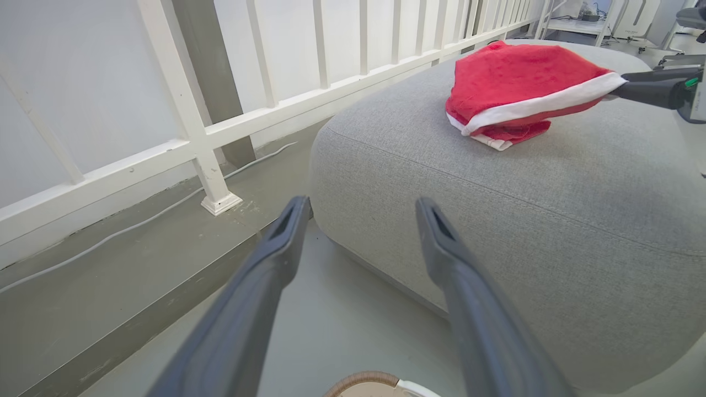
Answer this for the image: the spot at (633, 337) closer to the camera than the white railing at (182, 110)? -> Yes
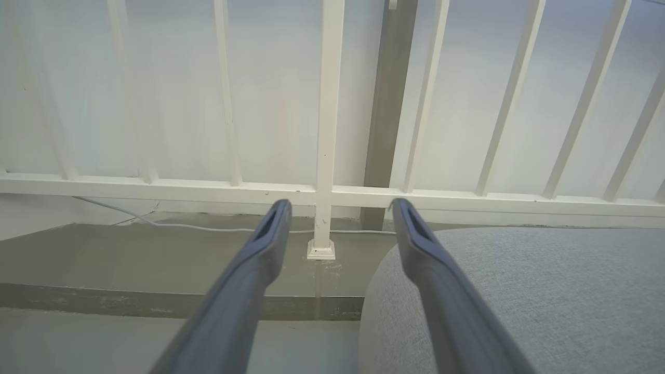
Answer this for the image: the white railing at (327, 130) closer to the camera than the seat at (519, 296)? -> No
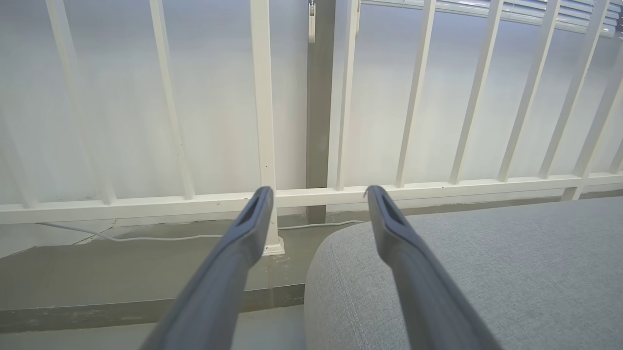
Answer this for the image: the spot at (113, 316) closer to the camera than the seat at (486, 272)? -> No
